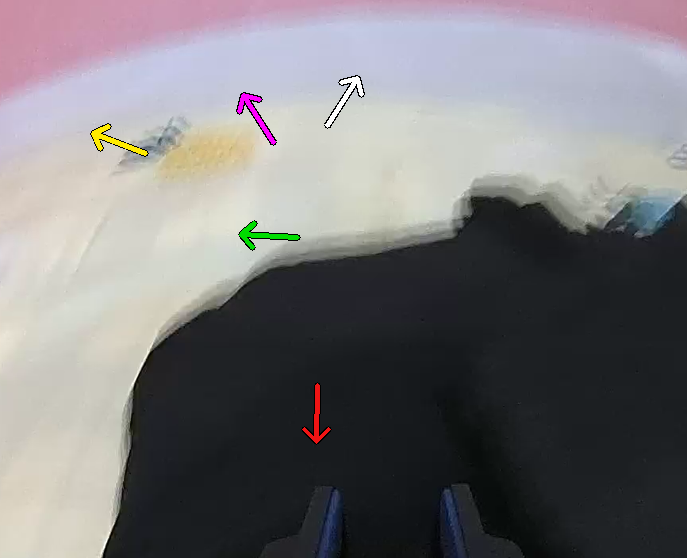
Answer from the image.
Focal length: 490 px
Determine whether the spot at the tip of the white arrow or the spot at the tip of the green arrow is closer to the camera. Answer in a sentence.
Pretty sure it's the spot at the tip of the green arrow.
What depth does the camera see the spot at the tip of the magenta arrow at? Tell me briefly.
0.627 m from the camera.
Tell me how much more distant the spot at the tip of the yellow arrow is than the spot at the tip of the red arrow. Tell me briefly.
by 0.482 m
